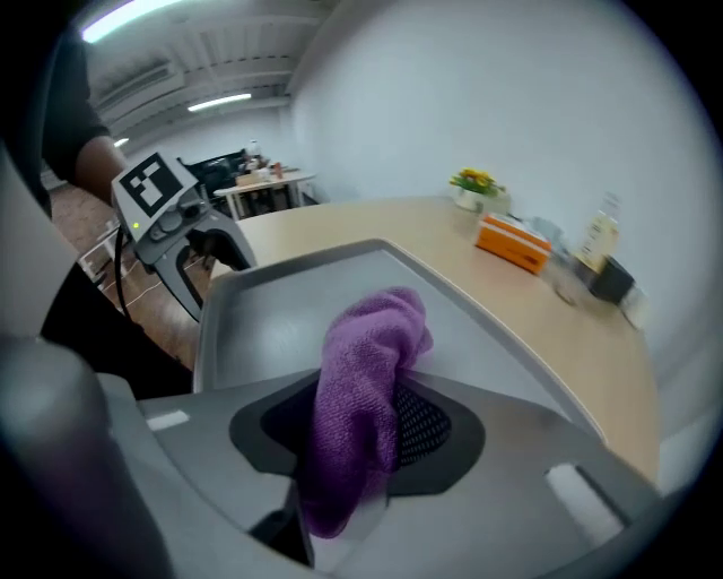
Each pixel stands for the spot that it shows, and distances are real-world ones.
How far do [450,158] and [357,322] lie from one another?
105.0 cm

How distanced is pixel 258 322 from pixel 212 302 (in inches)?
2.73

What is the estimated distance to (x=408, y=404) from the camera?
74 mm

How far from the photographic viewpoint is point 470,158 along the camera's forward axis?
62.9 centimetres

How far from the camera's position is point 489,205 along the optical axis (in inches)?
22.77

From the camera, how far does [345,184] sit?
1861mm

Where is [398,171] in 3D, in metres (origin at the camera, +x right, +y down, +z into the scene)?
(0.271, -0.834, 1.088)

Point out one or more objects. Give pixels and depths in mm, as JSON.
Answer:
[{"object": "tray", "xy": [282, 318], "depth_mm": 164}, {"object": "cloth", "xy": [367, 383], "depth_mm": 77}]

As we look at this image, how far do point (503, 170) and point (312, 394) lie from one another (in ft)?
3.151

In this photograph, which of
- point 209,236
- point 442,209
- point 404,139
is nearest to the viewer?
point 209,236

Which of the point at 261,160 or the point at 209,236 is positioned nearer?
the point at 209,236

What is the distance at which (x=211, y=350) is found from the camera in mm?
125

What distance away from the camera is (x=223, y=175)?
101.98 inches

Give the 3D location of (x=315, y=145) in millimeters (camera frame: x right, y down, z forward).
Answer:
(-706, -2188, 2157)

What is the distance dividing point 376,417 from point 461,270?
0.268 meters

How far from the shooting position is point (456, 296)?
0.585 feet

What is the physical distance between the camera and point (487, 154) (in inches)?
21.58

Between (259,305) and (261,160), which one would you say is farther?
(261,160)
